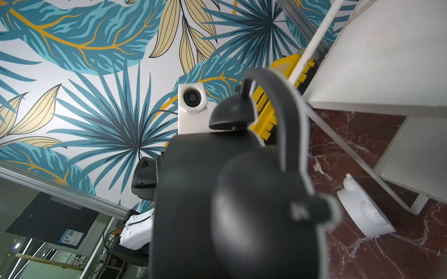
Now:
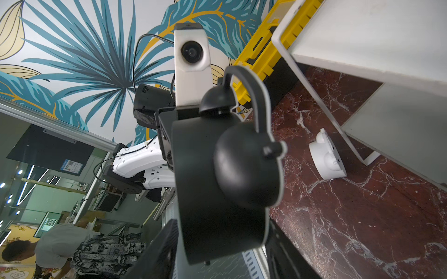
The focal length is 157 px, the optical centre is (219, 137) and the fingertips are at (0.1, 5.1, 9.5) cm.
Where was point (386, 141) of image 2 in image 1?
[434, 183]
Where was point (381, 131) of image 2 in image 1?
[425, 172]
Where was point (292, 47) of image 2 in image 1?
[307, 94]
